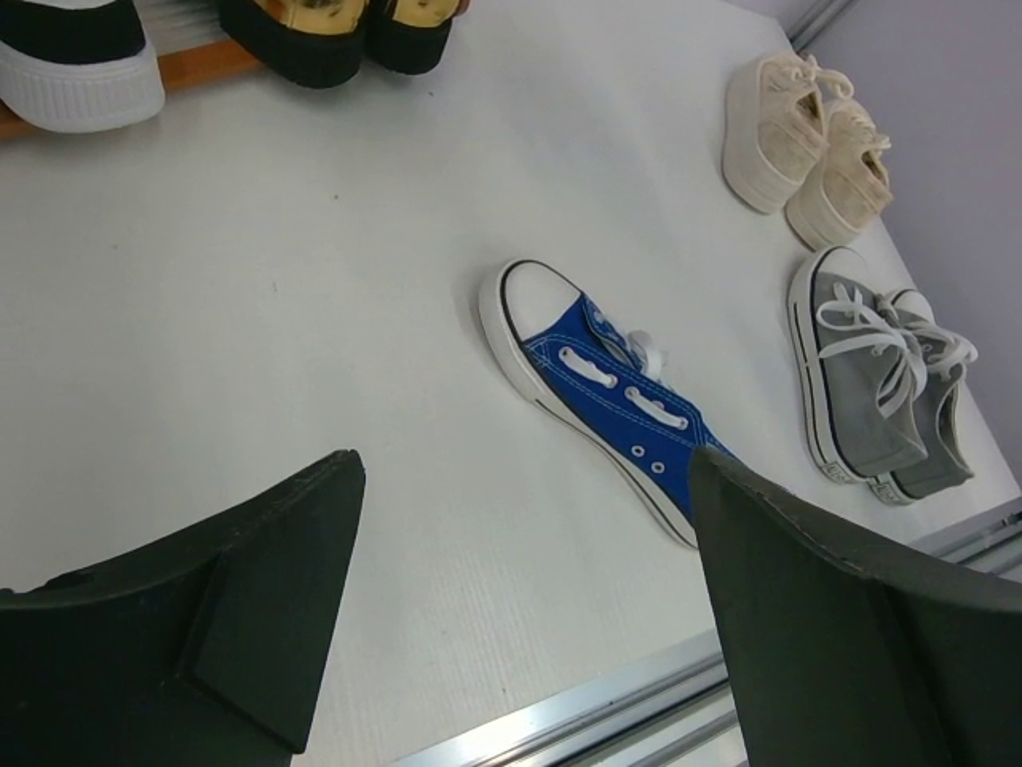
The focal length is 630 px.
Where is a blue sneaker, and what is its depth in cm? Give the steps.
Location: (594, 376)
Edge pixels: (575, 429), (653, 346)
Apparent span = √((653 − 575)² + (429 − 346)²) = 114 px
Real span ≈ 7.7 cm
Distance from the camera = focal length × real span / apparent span = 630 × 7.7 / 114 = 42.6 cm
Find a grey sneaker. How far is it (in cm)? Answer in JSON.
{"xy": [859, 366], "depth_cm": 54.5}
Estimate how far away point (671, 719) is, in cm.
39.0
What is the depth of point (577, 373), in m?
0.404
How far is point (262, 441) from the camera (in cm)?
34.2
